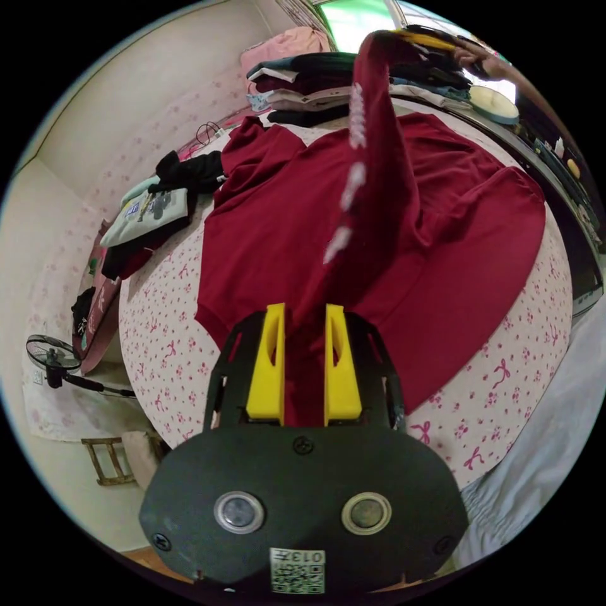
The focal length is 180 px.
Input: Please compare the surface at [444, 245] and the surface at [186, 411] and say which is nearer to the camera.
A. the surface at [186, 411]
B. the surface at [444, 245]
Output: B
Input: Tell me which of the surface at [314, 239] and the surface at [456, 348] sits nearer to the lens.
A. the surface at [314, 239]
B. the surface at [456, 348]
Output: B
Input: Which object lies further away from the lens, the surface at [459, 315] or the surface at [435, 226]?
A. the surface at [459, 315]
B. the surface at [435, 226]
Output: B
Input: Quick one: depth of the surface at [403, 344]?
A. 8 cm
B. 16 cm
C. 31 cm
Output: B
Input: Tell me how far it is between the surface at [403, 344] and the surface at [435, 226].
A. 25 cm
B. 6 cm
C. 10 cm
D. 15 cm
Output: D
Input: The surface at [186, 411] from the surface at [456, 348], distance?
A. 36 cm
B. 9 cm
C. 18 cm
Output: A
